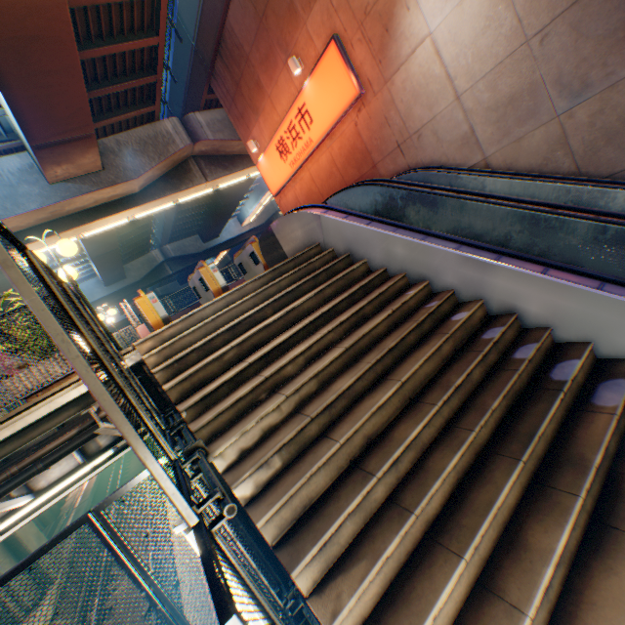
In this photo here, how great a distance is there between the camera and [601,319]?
11.5 ft

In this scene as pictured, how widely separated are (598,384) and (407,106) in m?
7.89

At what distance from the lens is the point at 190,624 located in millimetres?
3506

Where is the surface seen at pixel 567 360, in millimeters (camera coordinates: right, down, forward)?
(2956, 560, 3617)

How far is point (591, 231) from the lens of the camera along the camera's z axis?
475 cm

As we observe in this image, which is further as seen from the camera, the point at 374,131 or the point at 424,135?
the point at 374,131

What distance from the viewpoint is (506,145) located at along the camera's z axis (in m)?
7.07

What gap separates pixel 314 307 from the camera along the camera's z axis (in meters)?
5.25

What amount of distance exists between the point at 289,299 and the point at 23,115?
10.7m

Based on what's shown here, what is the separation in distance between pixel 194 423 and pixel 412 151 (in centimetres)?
879

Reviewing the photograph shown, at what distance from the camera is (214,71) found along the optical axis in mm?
13523

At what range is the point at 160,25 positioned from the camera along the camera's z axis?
421 inches

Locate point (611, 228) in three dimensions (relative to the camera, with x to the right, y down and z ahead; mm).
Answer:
(4363, -1231, 4555)

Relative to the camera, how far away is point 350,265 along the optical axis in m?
6.16

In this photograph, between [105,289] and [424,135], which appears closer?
[424,135]

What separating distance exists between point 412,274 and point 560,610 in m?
4.08

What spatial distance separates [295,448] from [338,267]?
3.64 meters

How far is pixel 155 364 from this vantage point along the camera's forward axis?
15.3ft

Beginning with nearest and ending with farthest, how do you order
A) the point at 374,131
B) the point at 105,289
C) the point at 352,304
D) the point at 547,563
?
the point at 547,563, the point at 352,304, the point at 374,131, the point at 105,289

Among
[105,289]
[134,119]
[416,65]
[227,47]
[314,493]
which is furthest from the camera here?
[105,289]

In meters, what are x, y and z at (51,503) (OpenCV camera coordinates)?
(-5.83, 4.26, 6.97)

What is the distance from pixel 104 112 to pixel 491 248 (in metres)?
16.0

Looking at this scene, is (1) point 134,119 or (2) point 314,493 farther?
(1) point 134,119
